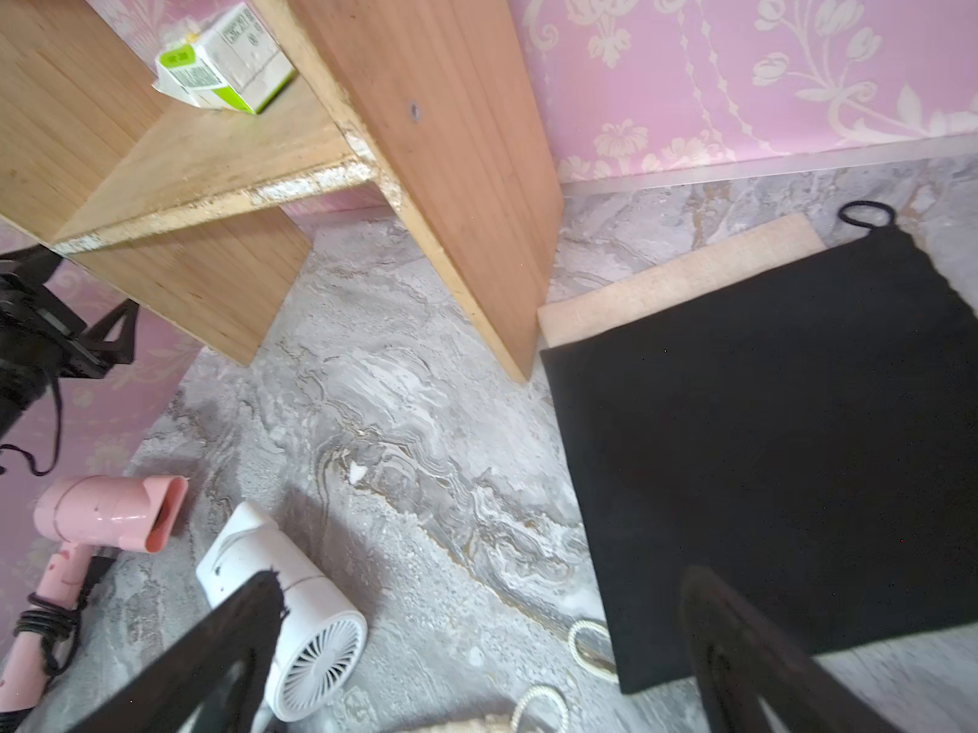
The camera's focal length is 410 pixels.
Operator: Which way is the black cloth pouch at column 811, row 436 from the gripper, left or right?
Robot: right
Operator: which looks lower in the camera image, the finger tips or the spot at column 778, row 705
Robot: the spot at column 778, row 705
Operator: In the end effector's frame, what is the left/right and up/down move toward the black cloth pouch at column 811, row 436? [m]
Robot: 0.188 right / 0.052 down
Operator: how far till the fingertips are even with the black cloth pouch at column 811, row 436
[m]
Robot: 0.129
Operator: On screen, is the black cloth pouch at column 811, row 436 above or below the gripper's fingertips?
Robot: above
